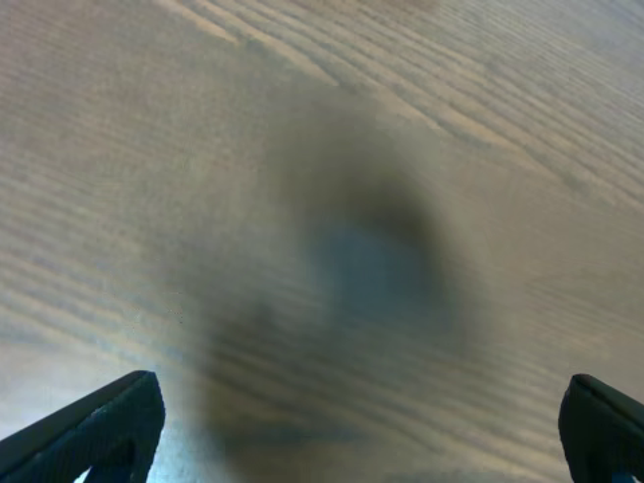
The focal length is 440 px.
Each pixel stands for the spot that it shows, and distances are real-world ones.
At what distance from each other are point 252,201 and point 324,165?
0.148 feet

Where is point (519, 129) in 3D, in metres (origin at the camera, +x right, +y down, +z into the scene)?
(0.134, -0.076, 0.284)

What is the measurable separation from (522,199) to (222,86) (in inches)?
7.54

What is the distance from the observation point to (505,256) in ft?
0.820

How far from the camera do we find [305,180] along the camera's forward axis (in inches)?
9.30

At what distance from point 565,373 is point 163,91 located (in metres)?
0.268

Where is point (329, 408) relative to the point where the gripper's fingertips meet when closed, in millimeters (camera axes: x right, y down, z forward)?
(-3, 44, 108)

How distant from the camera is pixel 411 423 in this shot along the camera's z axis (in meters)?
0.209

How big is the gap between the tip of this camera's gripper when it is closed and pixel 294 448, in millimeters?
117

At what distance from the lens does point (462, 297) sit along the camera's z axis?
0.235m

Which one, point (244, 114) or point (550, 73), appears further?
point (550, 73)

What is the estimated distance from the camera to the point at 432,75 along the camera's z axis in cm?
28.0

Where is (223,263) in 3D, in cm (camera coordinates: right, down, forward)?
(-4.7, 1.1, 21.3)

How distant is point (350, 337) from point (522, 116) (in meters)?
0.196

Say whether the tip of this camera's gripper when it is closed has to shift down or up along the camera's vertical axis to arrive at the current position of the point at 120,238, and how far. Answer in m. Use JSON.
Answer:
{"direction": "up", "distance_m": 0.035}

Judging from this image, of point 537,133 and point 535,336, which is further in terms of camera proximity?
point 537,133

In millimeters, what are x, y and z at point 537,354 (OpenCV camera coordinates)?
(121, 64, 235)

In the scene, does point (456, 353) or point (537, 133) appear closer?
point (456, 353)

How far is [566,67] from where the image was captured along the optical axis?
314mm

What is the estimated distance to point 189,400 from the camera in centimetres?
19.2

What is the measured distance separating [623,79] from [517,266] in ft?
0.672

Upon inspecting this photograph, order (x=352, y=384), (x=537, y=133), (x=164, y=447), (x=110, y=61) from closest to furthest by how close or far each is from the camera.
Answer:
1. (x=164, y=447)
2. (x=352, y=384)
3. (x=110, y=61)
4. (x=537, y=133)

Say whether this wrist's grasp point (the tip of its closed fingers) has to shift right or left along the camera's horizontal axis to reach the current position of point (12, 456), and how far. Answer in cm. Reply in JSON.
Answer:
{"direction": "left", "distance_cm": 4.9}

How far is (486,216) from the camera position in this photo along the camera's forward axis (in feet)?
0.839

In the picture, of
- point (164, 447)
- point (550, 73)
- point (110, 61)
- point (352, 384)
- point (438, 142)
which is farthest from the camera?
point (550, 73)

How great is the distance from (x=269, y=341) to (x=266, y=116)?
0.399 feet

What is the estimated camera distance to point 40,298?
19.2cm
